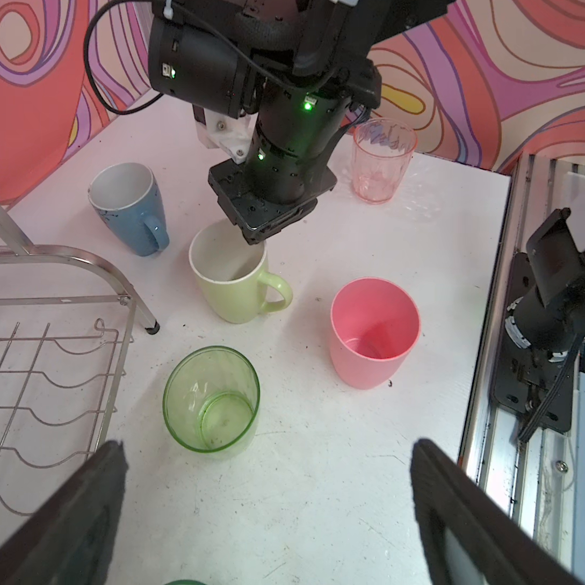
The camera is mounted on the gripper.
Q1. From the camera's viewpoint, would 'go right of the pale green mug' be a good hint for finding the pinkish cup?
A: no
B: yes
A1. B

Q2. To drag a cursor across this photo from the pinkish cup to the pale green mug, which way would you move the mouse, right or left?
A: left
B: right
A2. A

